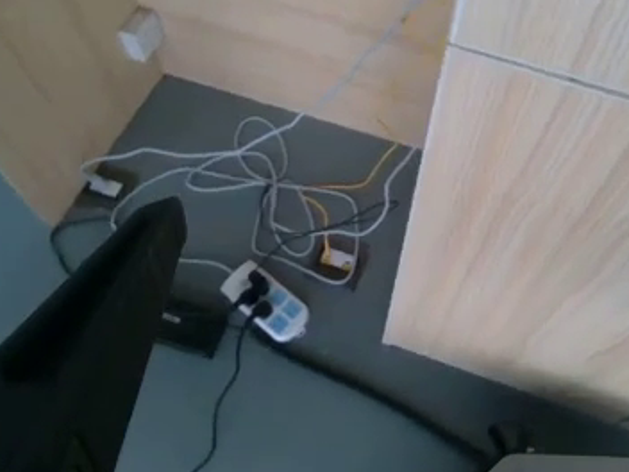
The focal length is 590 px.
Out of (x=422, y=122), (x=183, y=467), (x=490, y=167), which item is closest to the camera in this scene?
(x=490, y=167)

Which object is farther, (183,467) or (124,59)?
(124,59)

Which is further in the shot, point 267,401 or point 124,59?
point 124,59

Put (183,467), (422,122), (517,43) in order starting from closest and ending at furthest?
1. (517,43)
2. (183,467)
3. (422,122)

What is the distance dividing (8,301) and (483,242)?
91.6 centimetres

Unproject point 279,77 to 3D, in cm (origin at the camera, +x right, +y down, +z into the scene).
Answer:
(-6.9, -32.6, 125.3)

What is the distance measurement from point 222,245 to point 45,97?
0.402 meters

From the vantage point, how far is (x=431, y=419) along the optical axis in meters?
1.046

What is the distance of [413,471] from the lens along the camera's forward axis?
101.4 centimetres

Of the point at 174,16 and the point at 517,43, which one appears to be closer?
the point at 517,43

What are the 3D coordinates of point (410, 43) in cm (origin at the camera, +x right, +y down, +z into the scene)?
(16.8, -33.6, 104.1)

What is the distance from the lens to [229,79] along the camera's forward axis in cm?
131.5

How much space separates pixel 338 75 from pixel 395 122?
151mm

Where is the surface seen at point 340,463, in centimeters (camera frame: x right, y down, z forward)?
(4.6, 38.9, 102.3)

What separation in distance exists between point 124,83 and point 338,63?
0.450m

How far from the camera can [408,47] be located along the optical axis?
1046 mm

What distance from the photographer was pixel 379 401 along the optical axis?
1068 millimetres

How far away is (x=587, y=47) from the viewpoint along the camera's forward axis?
403 mm

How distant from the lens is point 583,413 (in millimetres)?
1022

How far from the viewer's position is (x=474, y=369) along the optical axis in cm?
101.7

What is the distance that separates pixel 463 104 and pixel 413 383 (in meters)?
0.695

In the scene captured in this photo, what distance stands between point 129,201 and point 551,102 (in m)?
0.967

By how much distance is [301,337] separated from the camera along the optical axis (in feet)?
3.675
